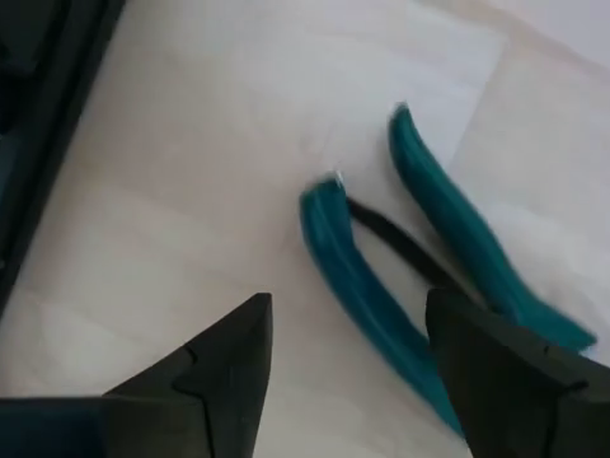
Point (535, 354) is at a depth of 6.8 centimetres.
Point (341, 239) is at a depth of 13.4 centimetres.
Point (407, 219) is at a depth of 14.0 centimetres.
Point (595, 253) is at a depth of 13.5 centimetres.
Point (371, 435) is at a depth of 14.6 centimetres.
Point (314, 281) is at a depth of 14.4 centimetres.
